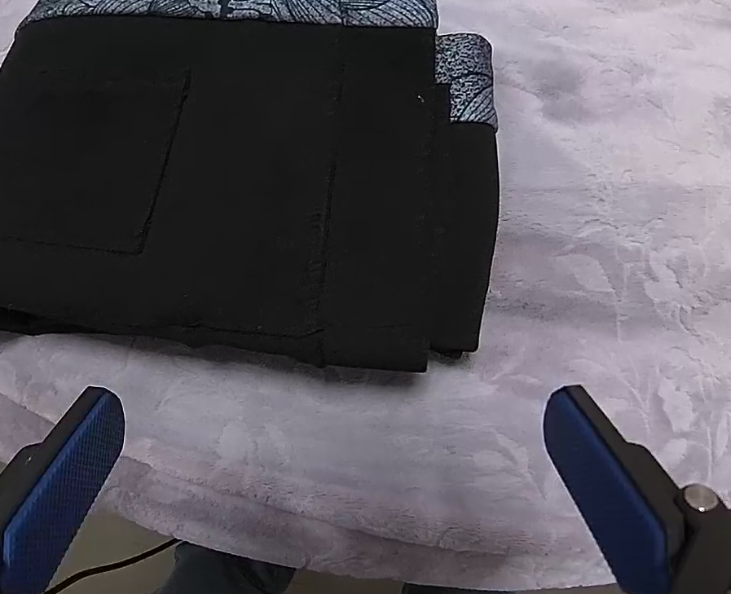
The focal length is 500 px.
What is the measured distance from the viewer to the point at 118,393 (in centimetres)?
24.8

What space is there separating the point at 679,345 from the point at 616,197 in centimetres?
9.3

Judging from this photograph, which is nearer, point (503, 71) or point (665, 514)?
point (665, 514)

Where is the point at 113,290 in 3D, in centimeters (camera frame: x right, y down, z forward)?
(-11.3, -0.1, 20.8)

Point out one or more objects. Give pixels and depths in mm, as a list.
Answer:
- lilac bedspread [631, 215]: 252 mm

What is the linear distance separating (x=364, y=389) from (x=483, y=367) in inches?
2.41

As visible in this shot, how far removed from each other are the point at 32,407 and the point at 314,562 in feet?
0.624

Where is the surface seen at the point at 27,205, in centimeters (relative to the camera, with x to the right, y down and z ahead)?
(-17.3, -4.3, 21.3)

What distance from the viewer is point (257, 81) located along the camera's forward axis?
0.219 metres

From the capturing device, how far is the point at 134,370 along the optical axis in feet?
0.823

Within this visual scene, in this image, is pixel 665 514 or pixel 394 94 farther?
pixel 394 94

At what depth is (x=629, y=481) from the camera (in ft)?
0.260

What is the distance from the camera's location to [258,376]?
0.250m

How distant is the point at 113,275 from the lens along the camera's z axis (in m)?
0.208

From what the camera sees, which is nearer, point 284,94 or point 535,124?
point 284,94

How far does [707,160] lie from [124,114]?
1.113 ft

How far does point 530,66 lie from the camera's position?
0.268 metres

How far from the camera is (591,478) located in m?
0.093
